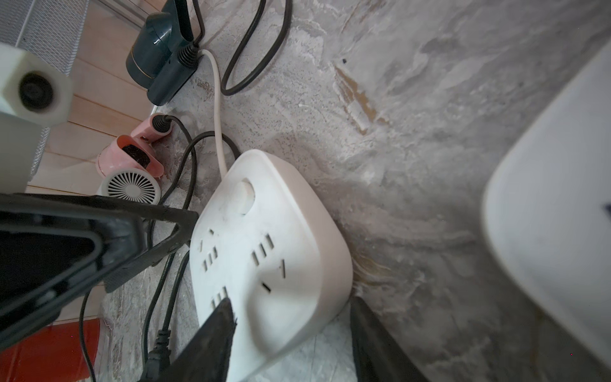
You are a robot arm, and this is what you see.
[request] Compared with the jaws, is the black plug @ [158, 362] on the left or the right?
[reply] Left
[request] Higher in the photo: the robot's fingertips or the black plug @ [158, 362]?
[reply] The robot's fingertips
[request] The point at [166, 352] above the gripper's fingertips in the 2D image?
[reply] No
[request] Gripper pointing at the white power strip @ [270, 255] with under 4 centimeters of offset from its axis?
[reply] Yes
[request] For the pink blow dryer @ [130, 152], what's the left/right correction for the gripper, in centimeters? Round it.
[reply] Left by 24 centimeters
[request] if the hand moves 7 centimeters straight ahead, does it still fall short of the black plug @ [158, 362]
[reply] No
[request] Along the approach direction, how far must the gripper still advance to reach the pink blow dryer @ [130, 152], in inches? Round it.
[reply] Approximately 9 inches
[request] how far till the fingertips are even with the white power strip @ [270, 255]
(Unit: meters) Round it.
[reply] Approximately 0.02 meters
